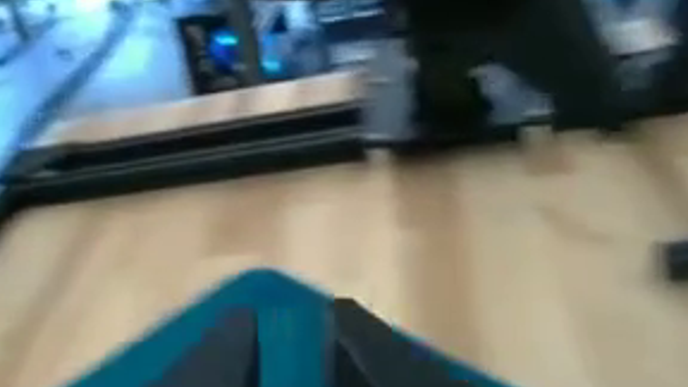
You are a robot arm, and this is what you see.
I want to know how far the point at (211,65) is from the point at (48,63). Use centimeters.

Roughly 206.7 cm.

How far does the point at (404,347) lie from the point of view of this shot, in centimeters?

About 9.0 cm from the camera.

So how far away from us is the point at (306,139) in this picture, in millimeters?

Somewhere near 599 mm.

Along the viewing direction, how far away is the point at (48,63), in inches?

159.3 in.

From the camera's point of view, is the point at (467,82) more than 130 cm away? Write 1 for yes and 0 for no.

0

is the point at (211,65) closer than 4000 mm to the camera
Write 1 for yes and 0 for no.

1

